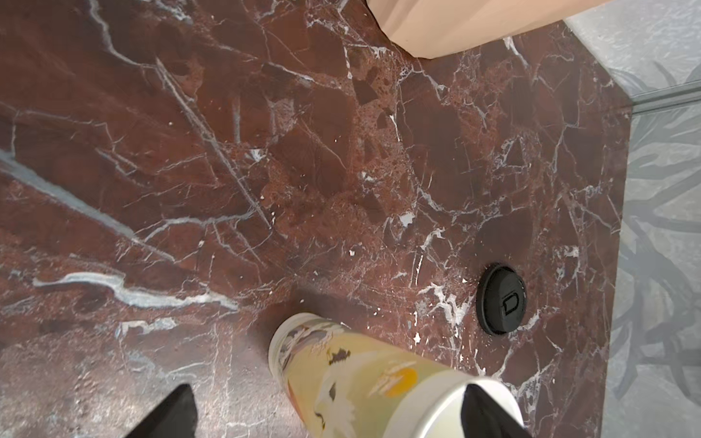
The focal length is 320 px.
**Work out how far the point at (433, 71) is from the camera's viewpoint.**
0.377 m

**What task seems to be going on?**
Picking up the patterned container.

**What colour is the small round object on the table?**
The small round object is black.

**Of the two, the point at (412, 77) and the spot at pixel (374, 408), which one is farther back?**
the point at (412, 77)

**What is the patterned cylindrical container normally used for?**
It is normally used for holding something, such as a drink or snacks.

